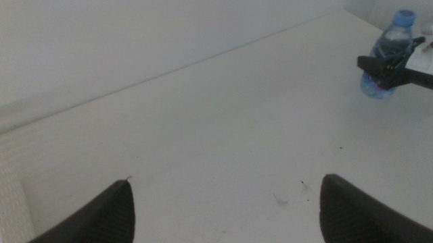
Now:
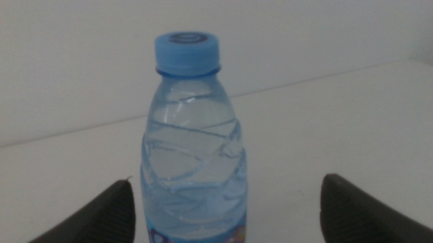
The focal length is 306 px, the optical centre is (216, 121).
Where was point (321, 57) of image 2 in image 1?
[275, 21]
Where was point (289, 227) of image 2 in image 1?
[249, 141]
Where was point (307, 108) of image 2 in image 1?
[264, 62]
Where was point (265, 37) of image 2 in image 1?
[234, 17]
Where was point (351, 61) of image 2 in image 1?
[297, 19]
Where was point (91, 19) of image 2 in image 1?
[125, 29]
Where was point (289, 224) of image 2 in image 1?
[249, 139]
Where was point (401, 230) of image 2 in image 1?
on the gripper
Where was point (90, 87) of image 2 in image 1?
[127, 68]
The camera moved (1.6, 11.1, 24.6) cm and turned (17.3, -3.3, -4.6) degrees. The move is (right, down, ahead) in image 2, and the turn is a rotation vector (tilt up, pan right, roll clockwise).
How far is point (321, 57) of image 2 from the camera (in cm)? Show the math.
Match in image 1: (275, 21)
Lens distortion: small
Without the rotation = (275, 21) rotated by (-17.3, 3.3, 4.6) degrees = (294, 122)
Shift in y = 122 - 57 = 65 px
Pixels from centre = 122 - 121 = 1 px
Depth = (focal length * move down - pixels from centre * move ahead) / shift = (306 * 11.1 - 1 * 24.6) / 65 = (3396.6 - 24.6) / 65 = 3372 / 65 = 51.9 cm
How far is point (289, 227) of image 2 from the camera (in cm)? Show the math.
Match in image 1: (249, 141)
Lens distortion: small
Without the rotation = (249, 141) rotated by (-17.3, 3.3, 4.6) degrees = (264, 243)
Shift in x = 264 - 289 = -25 px
Pixels from centre = 264 - 216 = 48 px
Depth = (focal length * move right - pixels from centre * move ahead) / shift = (306 * 1.6 - 48 * 24.6) / (-25) = (489.6 - 1180.8) / (-25) = -691.2 / (-25) = 27.6 cm
